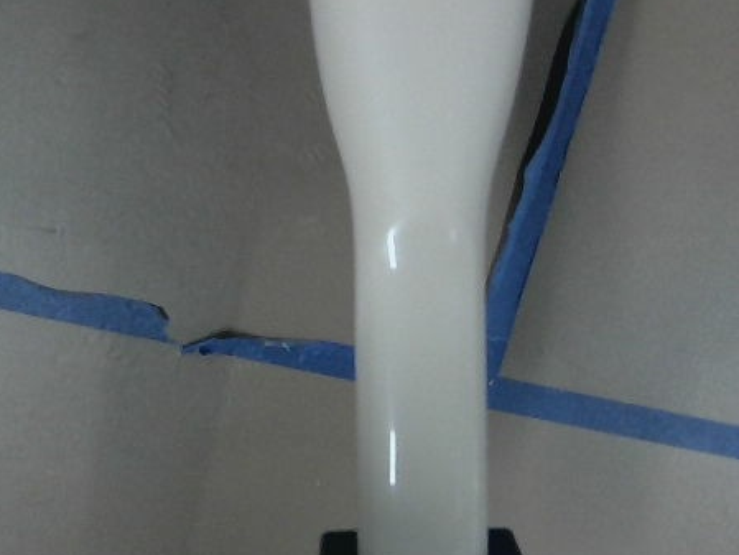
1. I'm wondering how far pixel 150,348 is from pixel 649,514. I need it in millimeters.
roughly 150 millimeters
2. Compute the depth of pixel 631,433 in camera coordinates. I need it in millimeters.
Depth: 214 millimeters.
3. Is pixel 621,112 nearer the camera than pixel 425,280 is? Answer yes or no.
No.
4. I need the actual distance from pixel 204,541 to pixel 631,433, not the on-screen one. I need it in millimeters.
Somewhere around 126 millimeters.
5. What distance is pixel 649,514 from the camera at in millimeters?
222 millimeters, roughly.
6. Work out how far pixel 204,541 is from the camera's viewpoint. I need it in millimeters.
That's 219 millimeters.
